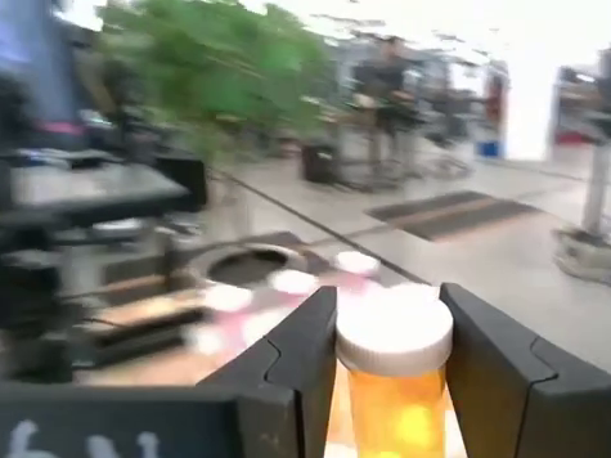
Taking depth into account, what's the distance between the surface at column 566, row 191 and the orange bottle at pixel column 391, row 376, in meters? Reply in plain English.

Straight-line distance, the surface at column 566, row 191 to the orange bottle at pixel column 391, row 376: 4.36 m.

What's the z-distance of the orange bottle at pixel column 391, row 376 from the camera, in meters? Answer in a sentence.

Looking through the camera, the orange bottle at pixel column 391, row 376 is about 0.09 m away.

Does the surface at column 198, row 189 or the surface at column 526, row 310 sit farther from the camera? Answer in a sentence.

From the camera's viewpoint, the farther of the surface at column 198, row 189 and the surface at column 526, row 310 is the surface at column 198, row 189.

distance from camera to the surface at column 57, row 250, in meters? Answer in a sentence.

Looking through the camera, the surface at column 57, row 250 is about 0.32 m away.

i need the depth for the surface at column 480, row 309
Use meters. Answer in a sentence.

The distance between the lens and the surface at column 480, row 309 is 0.08 m.

